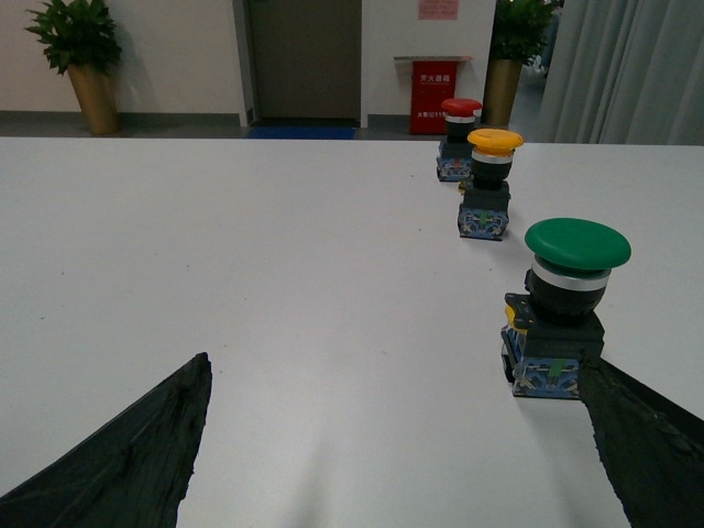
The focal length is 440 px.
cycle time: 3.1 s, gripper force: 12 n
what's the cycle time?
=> 3.1 s
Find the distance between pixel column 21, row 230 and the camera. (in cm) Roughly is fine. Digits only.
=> 36
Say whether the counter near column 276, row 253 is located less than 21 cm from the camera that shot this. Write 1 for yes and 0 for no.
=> 0
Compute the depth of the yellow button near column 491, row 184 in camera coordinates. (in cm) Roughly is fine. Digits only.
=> 32
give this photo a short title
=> push buttons lined up on a tabletop
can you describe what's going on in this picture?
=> a white tabletop fills most of the view, with three push buttons standing in a line on the right side and dark gripper fingers poking in at the bottom corners. behind the table there's a door, a couple of potted plants, a red box with white writing and a grey curtain.
